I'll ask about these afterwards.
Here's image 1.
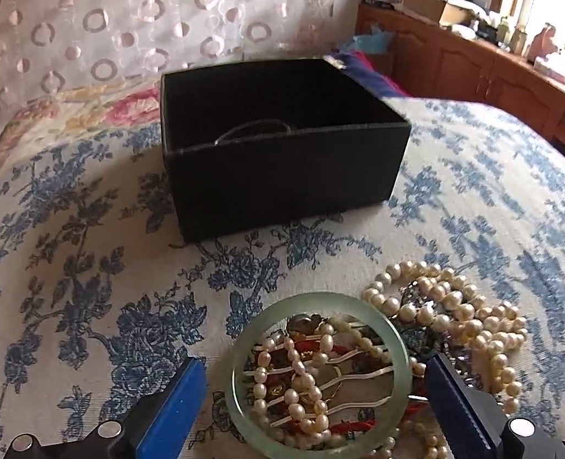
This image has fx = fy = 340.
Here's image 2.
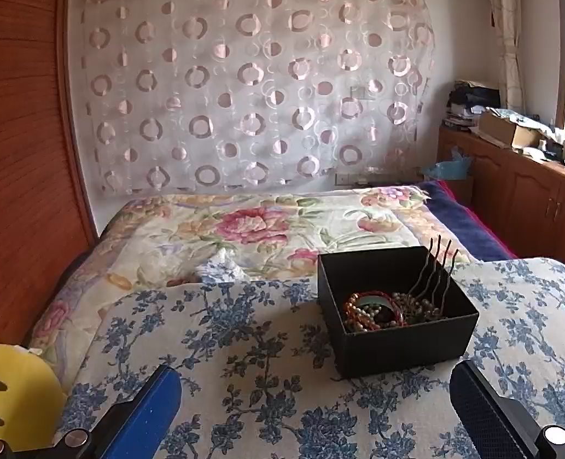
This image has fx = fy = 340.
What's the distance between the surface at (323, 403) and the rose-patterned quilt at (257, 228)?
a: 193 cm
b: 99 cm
b
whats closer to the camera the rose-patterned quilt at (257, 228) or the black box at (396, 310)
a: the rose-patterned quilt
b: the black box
b
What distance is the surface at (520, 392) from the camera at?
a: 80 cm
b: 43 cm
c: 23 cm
c
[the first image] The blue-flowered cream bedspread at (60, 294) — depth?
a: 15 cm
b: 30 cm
a
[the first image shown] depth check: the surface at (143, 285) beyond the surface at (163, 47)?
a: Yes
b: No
b
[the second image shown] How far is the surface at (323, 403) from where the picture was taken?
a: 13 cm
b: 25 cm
b
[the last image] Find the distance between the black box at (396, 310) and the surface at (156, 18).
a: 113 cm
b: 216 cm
b
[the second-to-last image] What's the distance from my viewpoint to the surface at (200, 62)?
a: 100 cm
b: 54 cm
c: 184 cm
c
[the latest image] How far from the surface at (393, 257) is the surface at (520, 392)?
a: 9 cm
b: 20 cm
b
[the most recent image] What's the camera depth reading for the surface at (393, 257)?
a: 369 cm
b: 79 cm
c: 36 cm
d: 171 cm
c
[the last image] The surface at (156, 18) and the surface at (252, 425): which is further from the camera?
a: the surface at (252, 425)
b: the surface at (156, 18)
b
